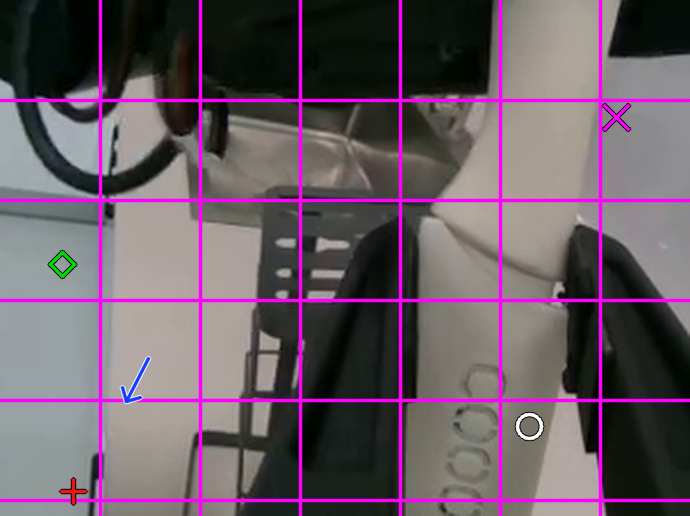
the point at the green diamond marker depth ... 175.8cm.
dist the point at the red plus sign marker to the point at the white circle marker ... 128.8cm.
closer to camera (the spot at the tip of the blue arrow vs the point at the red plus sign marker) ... The spot at the tip of the blue arrow.
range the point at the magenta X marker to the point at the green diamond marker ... 129.0cm.
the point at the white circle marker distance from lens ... 12.1cm.
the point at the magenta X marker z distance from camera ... 95.1cm.
